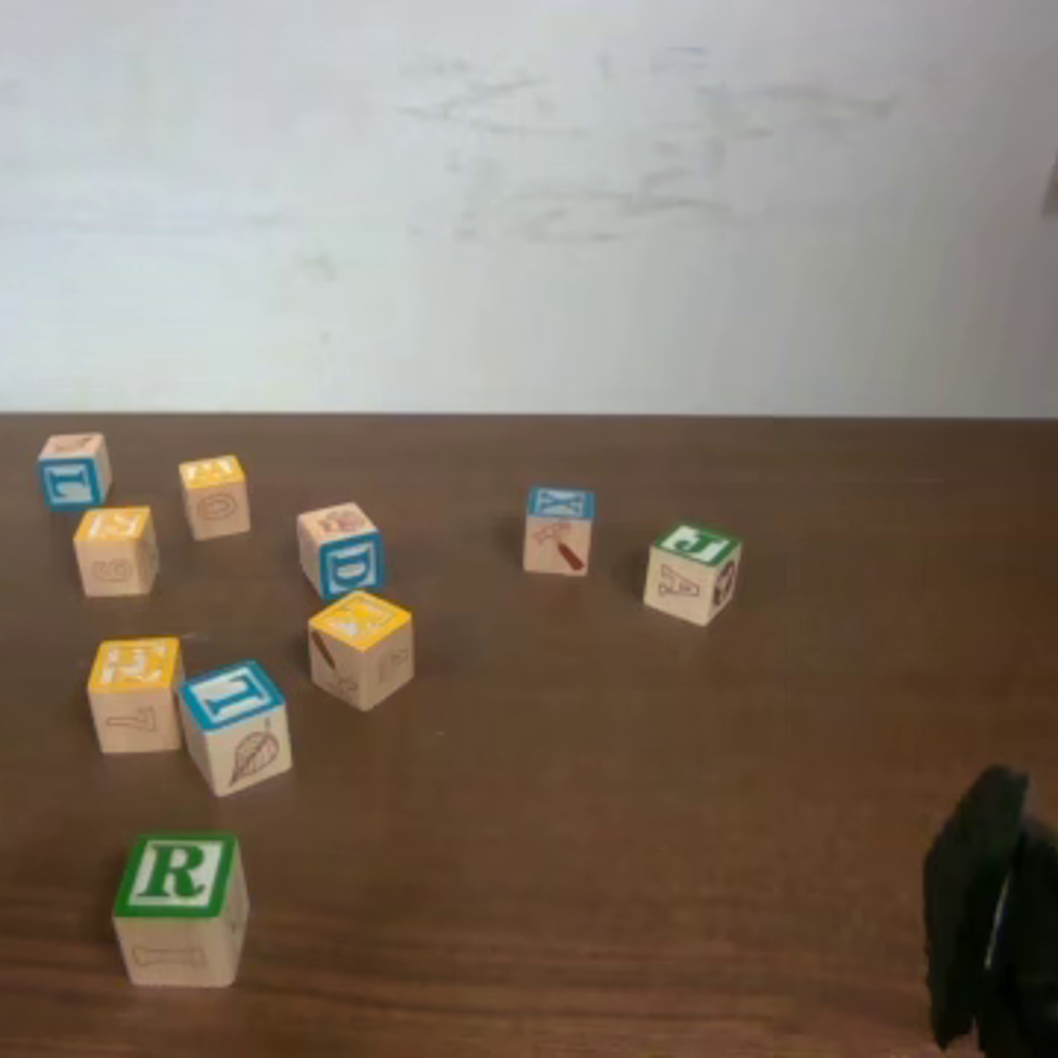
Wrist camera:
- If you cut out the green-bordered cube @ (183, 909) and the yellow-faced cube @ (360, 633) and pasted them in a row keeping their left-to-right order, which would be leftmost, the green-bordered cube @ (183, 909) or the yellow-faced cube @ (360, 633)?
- The green-bordered cube
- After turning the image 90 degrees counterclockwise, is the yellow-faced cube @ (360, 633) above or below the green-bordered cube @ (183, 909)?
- Above
